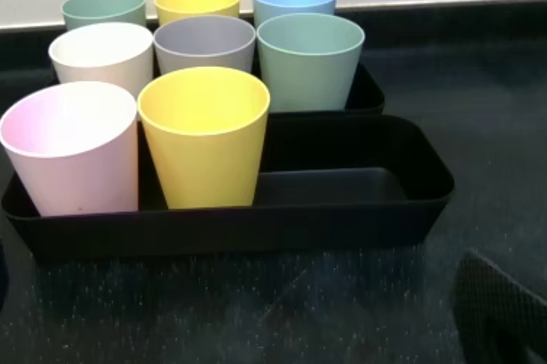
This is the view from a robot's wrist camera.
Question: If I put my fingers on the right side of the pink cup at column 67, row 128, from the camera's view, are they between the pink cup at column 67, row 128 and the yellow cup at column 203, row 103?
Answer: Yes.

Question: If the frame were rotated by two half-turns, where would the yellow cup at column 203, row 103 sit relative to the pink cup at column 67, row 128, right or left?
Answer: Right.

